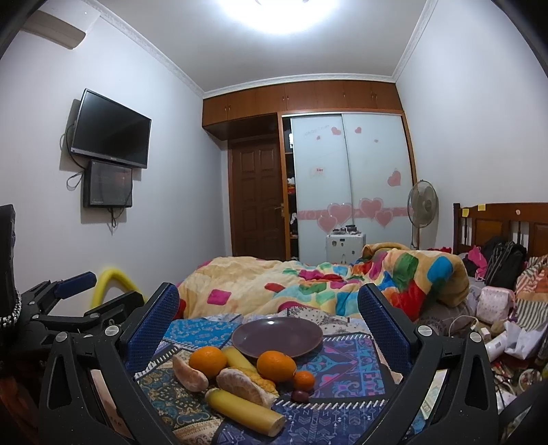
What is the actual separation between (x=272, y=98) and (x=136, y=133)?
165.9cm

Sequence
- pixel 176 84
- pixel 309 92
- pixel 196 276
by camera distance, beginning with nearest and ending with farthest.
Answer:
pixel 196 276 → pixel 176 84 → pixel 309 92

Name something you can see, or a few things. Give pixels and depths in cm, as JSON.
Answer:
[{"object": "small dark fruit", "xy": [300, 395], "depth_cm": 23.0}, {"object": "empty purple plate", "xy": [277, 337], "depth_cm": 43.1}]

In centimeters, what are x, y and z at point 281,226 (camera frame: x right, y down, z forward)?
(18.9, -1.1, 290.4)

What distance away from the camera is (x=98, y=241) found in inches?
41.22

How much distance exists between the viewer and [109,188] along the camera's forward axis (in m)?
1.083

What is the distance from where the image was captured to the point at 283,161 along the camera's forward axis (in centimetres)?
226.5

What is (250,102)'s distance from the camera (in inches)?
90.20

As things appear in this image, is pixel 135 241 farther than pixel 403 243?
No

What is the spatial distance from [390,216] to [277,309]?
6.334 feet

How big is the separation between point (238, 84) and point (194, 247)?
2105mm

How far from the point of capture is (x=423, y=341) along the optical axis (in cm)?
5.5

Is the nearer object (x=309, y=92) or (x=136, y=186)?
(x=136, y=186)

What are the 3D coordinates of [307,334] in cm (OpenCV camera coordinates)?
(8.9, 24.0, 42.5)

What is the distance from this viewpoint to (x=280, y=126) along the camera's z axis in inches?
87.95

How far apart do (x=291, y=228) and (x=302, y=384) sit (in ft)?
6.957

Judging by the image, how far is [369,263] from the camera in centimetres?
112.7

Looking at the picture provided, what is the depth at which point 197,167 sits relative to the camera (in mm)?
2392
